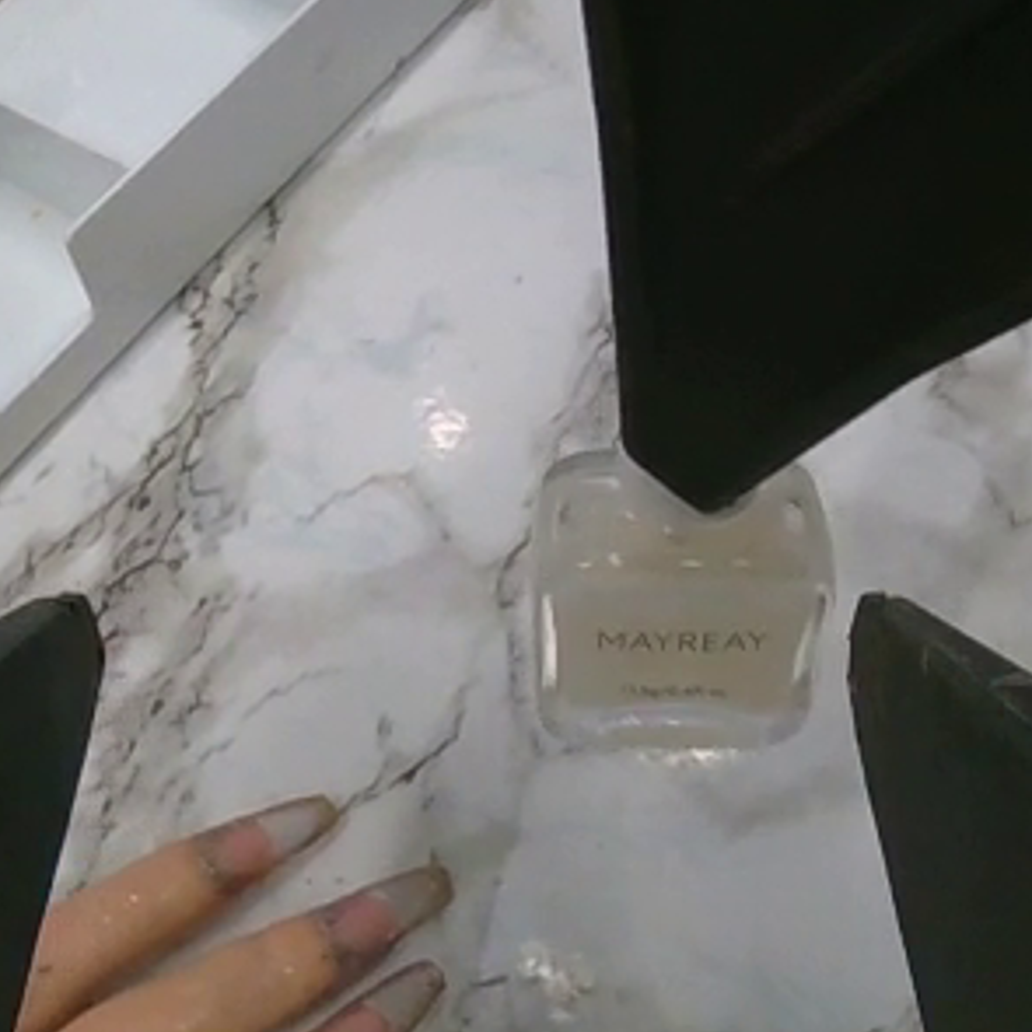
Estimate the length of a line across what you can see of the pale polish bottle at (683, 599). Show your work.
Physical size ≈ 3.4 cm
Endpoints: (533, 599), (830, 599)
Apparent size = 830 − 533 = 297 px
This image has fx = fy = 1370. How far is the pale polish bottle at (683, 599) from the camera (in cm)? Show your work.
Depth = focal length × physical size / apparent size = 1370 × 3.4 / 297 = 15.7 cm
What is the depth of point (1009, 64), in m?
0.10
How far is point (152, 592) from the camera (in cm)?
26.5
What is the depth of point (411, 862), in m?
0.23
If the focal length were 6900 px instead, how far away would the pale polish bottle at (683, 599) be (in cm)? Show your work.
Depth = focal length × physical size / apparent size = 6900 × 3.4 / 297 = 79.0 cm
